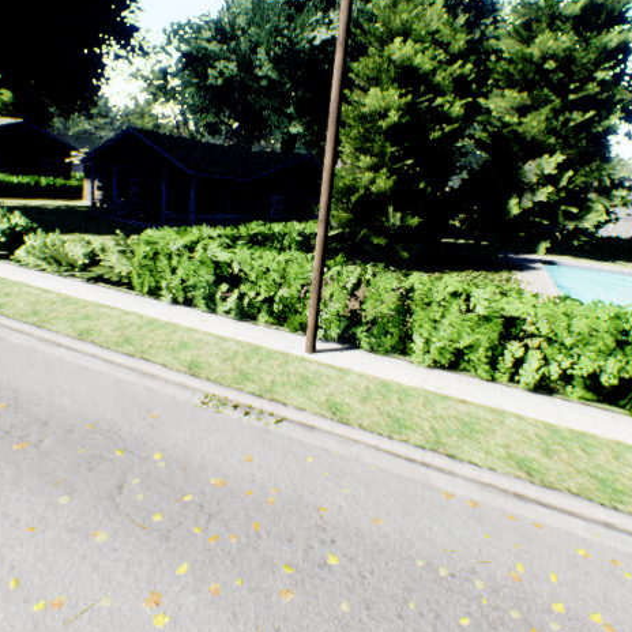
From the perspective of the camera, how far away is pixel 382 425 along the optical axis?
6501 millimetres

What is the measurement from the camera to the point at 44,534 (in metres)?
4.20

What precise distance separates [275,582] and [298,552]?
1.28 feet

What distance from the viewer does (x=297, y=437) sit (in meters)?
6.19

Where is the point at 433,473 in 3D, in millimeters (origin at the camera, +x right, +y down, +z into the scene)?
(1496, 1971, 5745)

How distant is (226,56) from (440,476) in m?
40.2

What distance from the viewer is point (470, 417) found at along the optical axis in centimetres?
703

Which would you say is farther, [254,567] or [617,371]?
[617,371]

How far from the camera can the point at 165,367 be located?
7616 mm

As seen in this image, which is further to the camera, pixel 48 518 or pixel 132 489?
pixel 132 489

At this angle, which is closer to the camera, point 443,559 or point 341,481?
point 443,559

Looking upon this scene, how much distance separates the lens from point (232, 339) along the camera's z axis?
9.21 meters

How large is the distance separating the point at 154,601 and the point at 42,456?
2.50 metres

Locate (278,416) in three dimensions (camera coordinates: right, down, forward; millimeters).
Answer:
(-561, 1463, 6668)

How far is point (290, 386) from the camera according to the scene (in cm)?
742

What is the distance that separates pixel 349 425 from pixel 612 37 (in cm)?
4075

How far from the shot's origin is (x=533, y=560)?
455cm

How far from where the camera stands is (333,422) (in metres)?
6.43

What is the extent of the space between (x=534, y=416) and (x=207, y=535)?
549 centimetres

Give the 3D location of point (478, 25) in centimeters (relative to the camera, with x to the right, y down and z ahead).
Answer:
(2103, -3765, 5302)

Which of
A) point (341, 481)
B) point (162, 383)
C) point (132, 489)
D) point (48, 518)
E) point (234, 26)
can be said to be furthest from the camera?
point (234, 26)

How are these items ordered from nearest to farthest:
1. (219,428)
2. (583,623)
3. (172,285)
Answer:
(583,623)
(219,428)
(172,285)

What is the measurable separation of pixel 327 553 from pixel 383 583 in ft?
1.84
